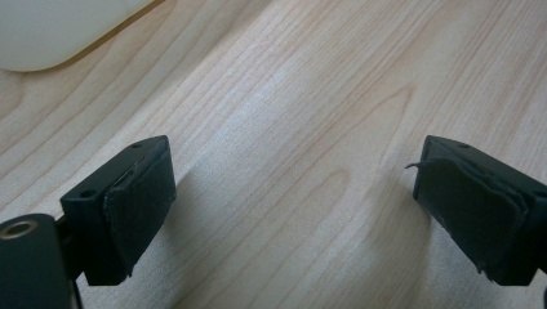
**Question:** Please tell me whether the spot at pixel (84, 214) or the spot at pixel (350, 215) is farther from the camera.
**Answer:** The spot at pixel (350, 215).

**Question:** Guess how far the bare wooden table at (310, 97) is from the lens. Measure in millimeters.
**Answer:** 116mm.

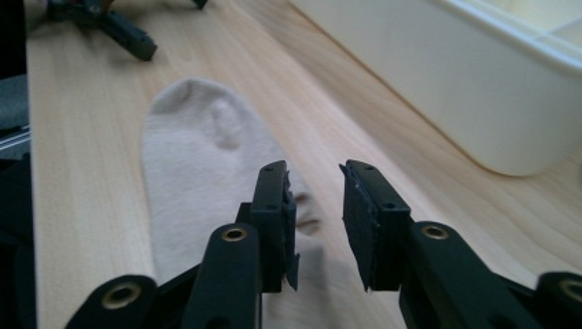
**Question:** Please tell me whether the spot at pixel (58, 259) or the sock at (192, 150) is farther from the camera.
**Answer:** The sock at (192, 150).

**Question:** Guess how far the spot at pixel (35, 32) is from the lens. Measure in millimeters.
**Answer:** 301mm.

